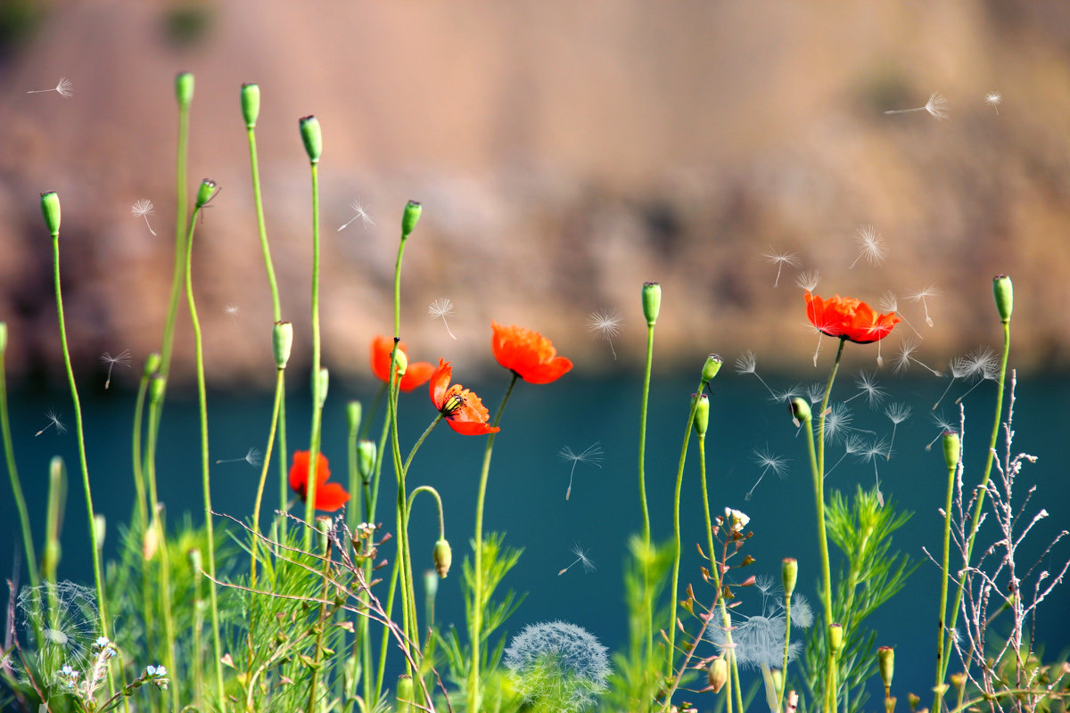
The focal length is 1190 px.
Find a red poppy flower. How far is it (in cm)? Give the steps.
Location: (849, 319)
Edge pixels: (806, 308), (890, 330)
Size in pixels = sqrt((890 - 806)^2 + (330 - 308)^2) = 87 px
True size ≈ 4.1 cm
Depth = focal length * true size / size in pixels = 1190 * 4.1 / 87 = 56.1 cm
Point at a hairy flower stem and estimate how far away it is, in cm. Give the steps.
Location: (203, 454)
Edge pixels: (194, 209), (220, 697)
Size in pixels = sqrt((220 - 194)^2 + (697 - 209)^2) = 489 px
True size ≈ 23.7 cm
Depth = focal length * true size / size in pixels = 1190 * 23.7 / 489 = 57.7 cm
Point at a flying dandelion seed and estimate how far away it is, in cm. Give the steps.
Location: (930, 107)
Edge pixels: (884, 112), (948, 105)
Size in pixels = sqrt((948 - 884)^2 + (112 - 105)^2) = 64 px
True size ≈ 3.3 cm
Depth = focal length * true size / size in pixels = 1190 * 3.3 / 64 = 61.4 cm
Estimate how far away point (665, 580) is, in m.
0.567
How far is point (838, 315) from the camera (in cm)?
55.9
